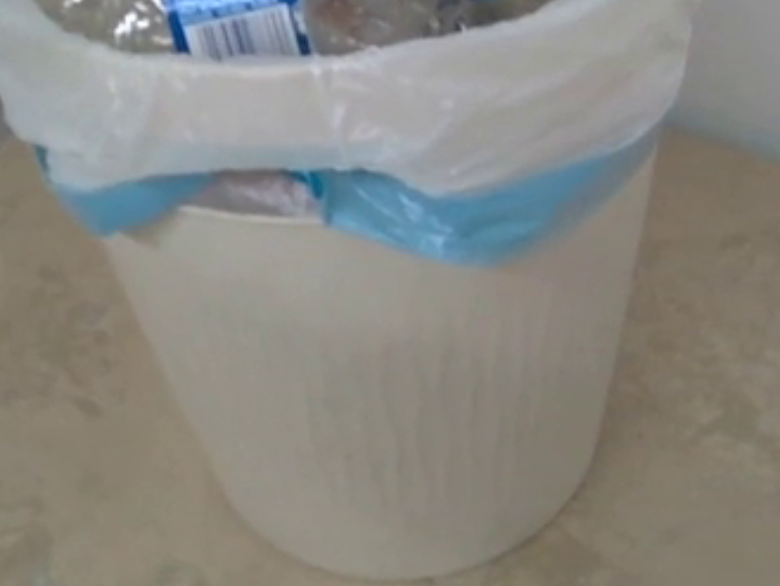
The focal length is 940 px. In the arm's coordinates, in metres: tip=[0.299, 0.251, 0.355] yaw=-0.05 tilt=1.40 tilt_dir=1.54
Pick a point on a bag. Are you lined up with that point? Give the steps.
Bag: at (337, 100)
Where the gripper would land, going straight down: below the picture
Error right in the picture ≈ -0.018 m
Error up in the picture ≈ 0.152 m
Picture right, in the arm's axes = (cos(yaw), sin(yaw)) = (cos(-0.05), sin(-0.05)) = (0.999, -0.050)
Picture up, in the arm's axes = (-sin(yaw), cos(yaw)) = (0.050, 0.999)
Move = error right × picture right + error up × picture up = -0.018 × (0.999, -0.050) + 0.152 × (0.050, 0.999) = (-0.010, 0.153) m
New position = tip + move = (0.299, 0.251) + (-0.010, 0.153) = (0.289, 0.404) m
Length of the move = √((-0.010)² + 0.153²) = 0.153 m
Lined up (within 0.02 m)? 0.153 ≥ 0.02, so no
